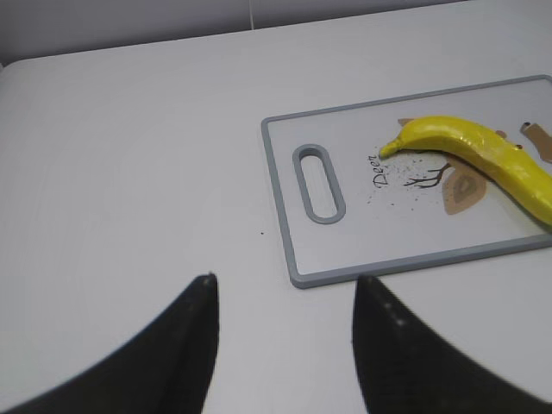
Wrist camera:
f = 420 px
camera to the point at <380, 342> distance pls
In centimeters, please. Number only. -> 11.0
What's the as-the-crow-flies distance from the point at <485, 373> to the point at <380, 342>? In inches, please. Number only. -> 1.4
